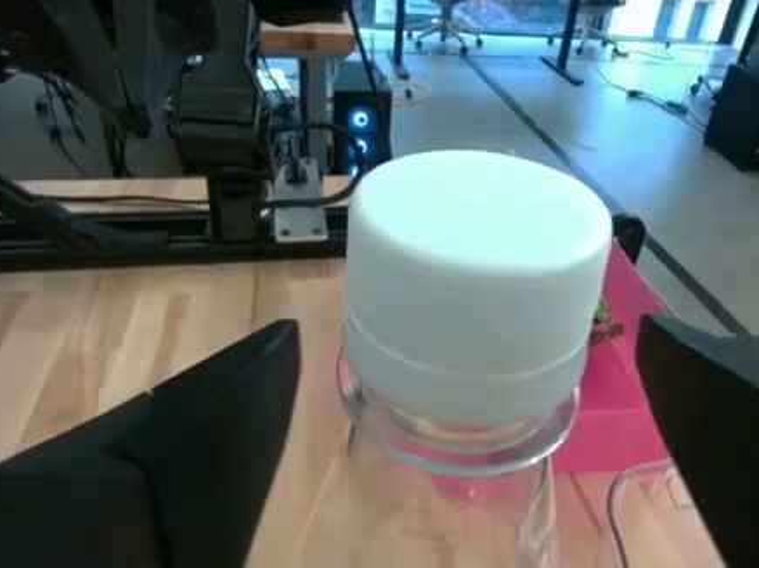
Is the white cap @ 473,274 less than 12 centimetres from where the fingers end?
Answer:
yes
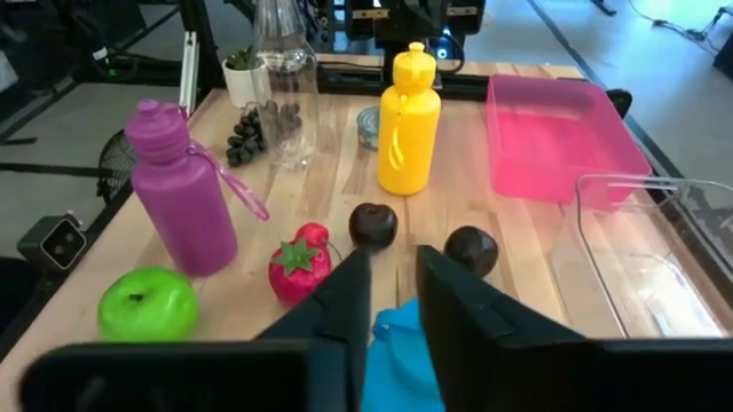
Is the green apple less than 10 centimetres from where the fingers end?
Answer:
no
